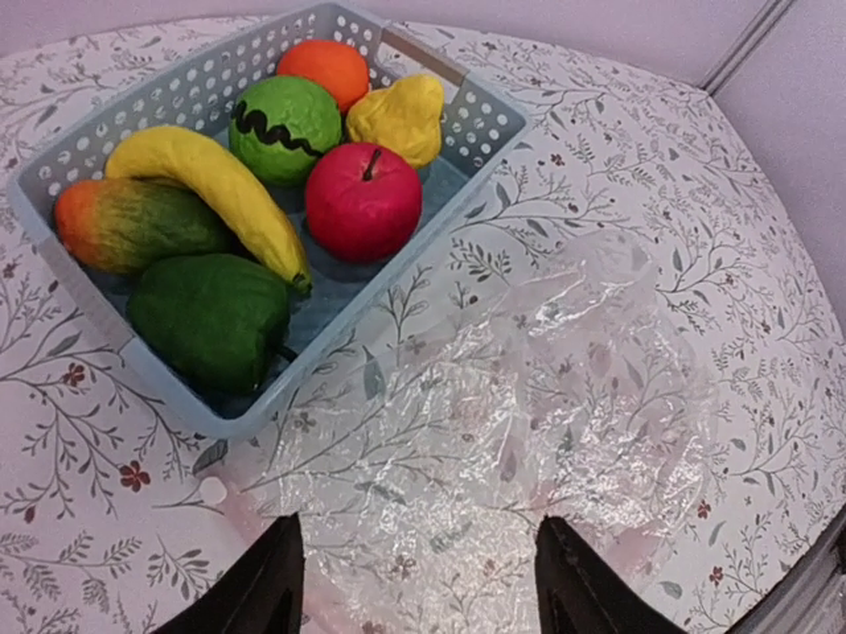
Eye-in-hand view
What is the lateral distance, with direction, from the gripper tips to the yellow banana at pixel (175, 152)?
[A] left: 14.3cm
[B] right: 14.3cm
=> A
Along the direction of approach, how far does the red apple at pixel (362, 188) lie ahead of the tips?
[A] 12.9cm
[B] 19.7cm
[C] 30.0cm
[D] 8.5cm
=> B
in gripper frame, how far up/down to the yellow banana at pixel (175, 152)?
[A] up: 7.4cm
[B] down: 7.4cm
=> A
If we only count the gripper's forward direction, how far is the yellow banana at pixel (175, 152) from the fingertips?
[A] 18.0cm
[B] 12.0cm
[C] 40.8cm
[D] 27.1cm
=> A
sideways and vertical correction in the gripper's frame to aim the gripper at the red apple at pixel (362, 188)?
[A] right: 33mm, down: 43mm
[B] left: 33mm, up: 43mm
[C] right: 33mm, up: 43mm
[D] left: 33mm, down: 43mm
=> B
